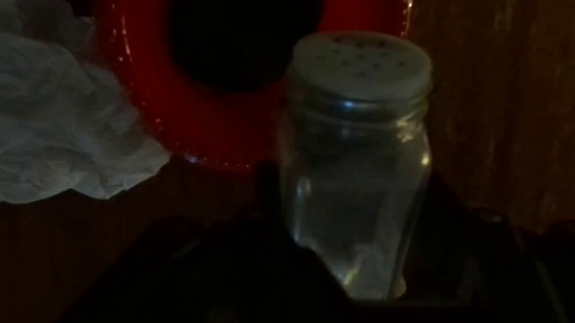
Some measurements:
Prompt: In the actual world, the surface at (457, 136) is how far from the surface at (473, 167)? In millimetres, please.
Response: 27 millimetres.

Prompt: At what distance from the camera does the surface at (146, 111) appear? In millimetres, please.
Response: 223 millimetres.

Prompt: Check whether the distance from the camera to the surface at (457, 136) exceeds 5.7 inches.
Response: Yes.

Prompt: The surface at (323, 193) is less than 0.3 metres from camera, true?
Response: Yes.

